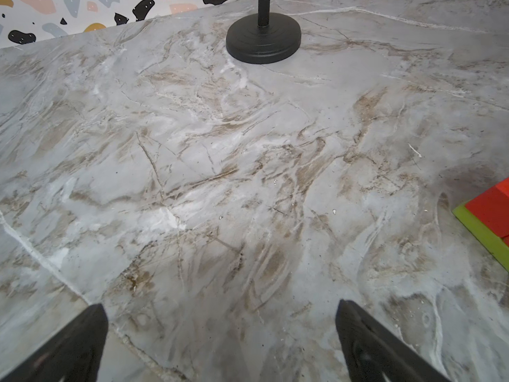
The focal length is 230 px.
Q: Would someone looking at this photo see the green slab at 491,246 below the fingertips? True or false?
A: False.
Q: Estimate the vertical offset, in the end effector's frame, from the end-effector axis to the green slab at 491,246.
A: Down 30 mm.
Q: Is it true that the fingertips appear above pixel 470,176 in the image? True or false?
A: False.
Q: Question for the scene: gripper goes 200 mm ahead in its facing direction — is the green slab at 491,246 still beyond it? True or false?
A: False.
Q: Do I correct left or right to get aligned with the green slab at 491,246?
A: Right.
